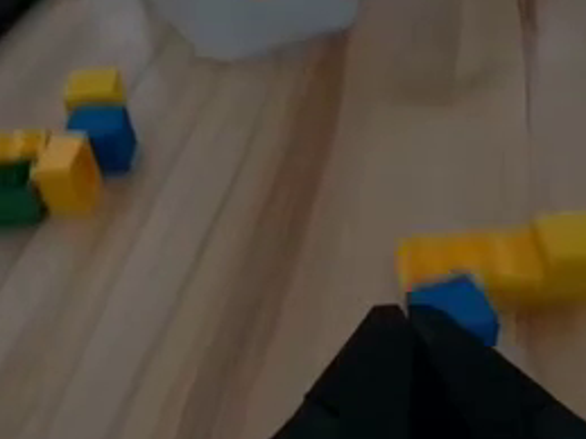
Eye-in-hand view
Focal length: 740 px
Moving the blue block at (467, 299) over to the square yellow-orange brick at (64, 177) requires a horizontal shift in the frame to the left.
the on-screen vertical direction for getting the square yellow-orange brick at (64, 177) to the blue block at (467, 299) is down
